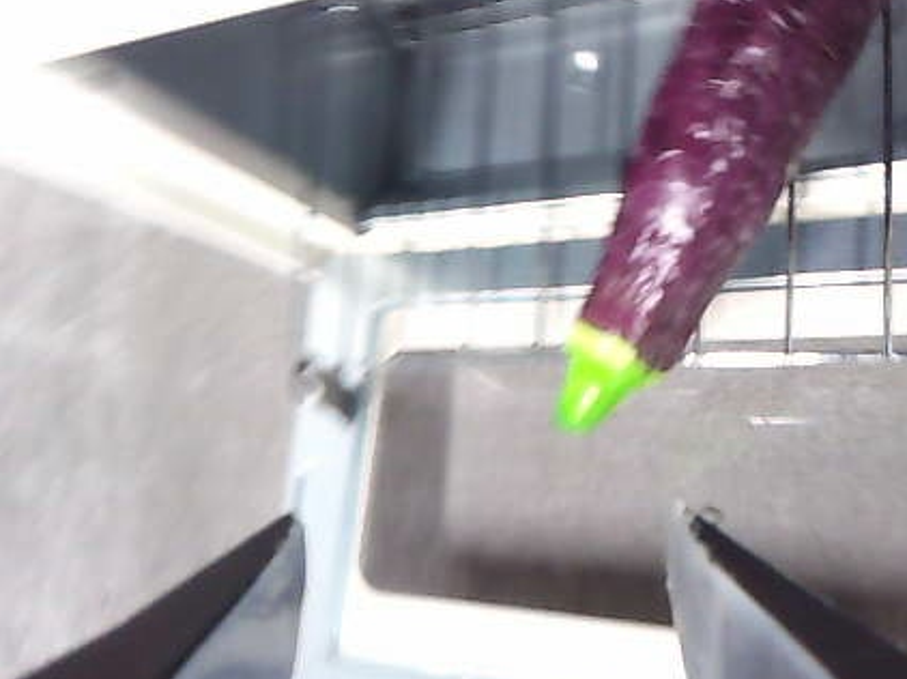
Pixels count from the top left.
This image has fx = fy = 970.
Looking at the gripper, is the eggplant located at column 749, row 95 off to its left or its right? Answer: right
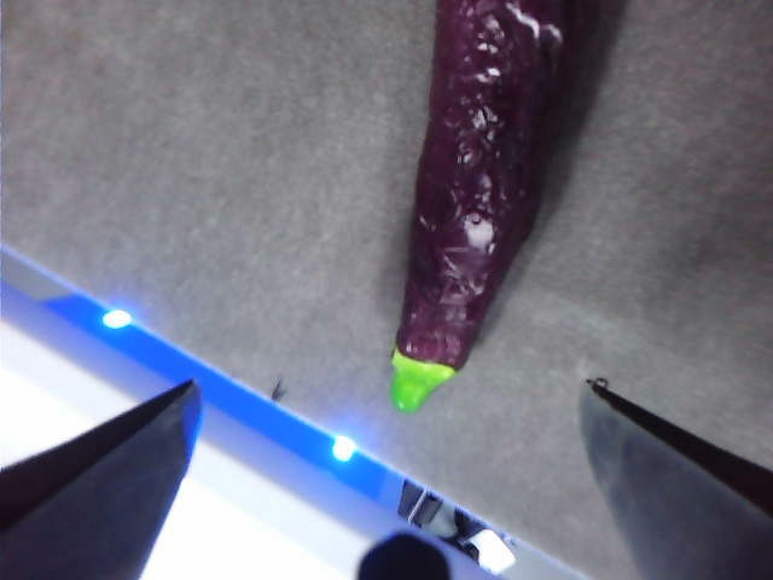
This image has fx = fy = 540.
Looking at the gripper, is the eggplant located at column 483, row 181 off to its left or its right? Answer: right
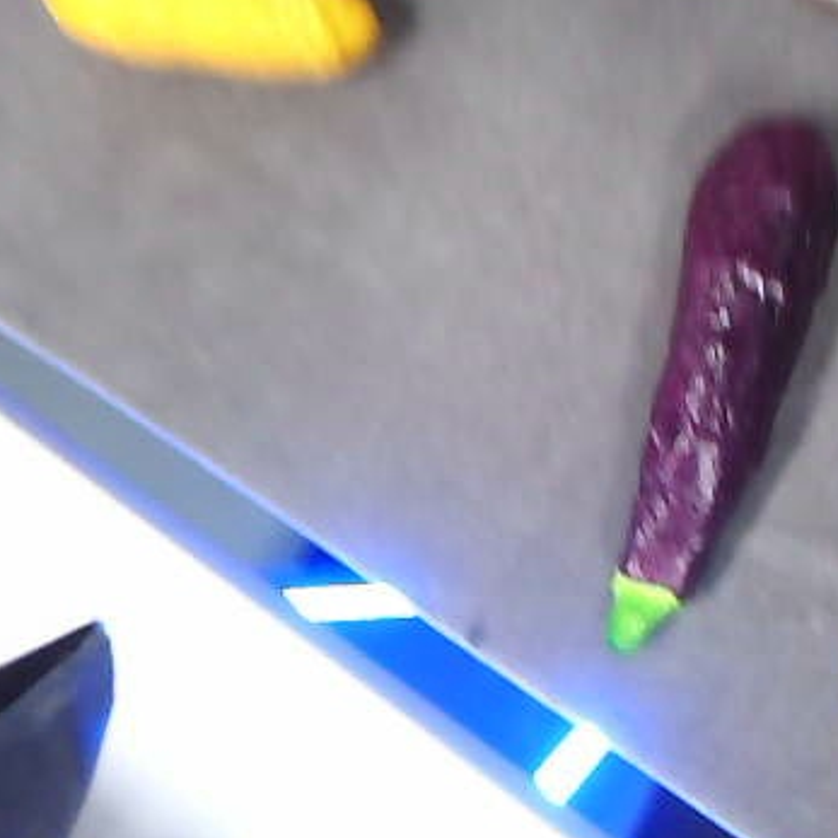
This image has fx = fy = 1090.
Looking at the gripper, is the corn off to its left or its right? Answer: left
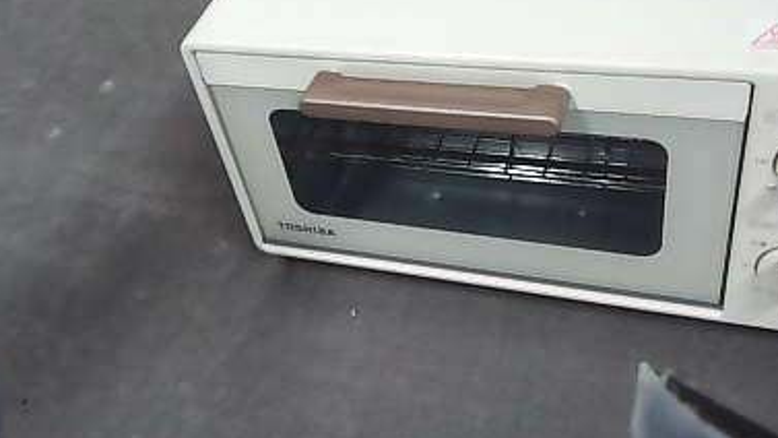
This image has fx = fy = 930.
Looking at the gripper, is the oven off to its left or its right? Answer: right
